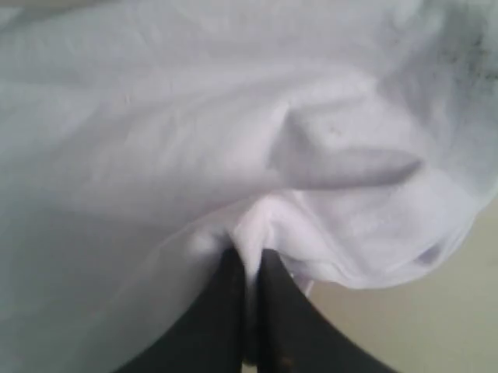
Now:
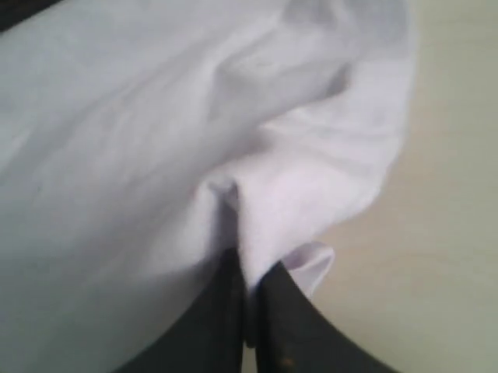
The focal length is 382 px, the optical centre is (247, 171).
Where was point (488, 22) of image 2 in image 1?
out of view
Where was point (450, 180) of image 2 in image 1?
out of view
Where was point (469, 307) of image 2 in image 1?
out of view
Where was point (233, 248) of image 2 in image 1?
moved
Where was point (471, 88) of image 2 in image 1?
out of view
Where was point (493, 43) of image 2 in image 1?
out of view
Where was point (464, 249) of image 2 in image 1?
out of view
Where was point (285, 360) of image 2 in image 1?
on the gripper
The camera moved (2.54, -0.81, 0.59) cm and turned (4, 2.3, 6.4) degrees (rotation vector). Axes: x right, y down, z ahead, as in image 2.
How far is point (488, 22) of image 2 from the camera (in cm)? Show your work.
Same point in image 1: out of view, so can't triangulate
Depth by eye ≈ 13.8 cm
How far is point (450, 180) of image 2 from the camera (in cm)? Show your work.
Same point in image 1: out of view, so can't triangulate
Depth by eye ≈ 13.2 cm
